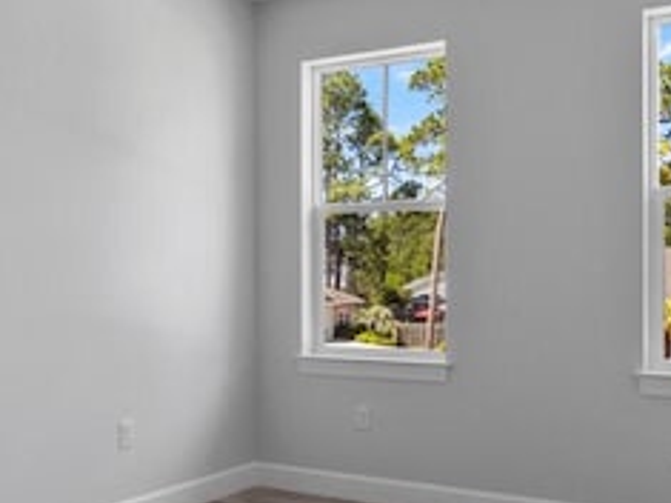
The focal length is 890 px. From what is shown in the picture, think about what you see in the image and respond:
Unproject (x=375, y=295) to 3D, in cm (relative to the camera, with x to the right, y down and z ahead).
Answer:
(21, 24, 461)

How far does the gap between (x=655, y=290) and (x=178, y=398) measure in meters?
2.28

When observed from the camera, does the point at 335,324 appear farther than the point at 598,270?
Yes

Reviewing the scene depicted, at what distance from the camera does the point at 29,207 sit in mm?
3626

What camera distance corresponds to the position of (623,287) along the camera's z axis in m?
3.85

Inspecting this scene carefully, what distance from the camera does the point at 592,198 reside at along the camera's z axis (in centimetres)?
393

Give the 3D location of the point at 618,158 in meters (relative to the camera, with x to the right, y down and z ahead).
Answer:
(1.23, -0.39, 3.89)

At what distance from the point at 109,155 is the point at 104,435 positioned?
1244 mm

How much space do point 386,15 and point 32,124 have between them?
6.03 ft

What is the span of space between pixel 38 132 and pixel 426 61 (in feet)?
6.31

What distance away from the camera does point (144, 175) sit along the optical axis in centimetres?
419

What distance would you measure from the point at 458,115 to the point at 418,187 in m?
0.43

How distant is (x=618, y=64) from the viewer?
12.8 feet

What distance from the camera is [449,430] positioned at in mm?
4248

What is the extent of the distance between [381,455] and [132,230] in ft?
5.40

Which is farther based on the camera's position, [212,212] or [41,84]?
[212,212]

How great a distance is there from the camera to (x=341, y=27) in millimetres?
4669

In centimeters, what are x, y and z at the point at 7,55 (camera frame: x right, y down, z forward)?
(-128, -75, 355)

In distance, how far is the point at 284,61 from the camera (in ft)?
15.9

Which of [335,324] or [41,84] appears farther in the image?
[335,324]

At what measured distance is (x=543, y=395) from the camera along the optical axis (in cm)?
401
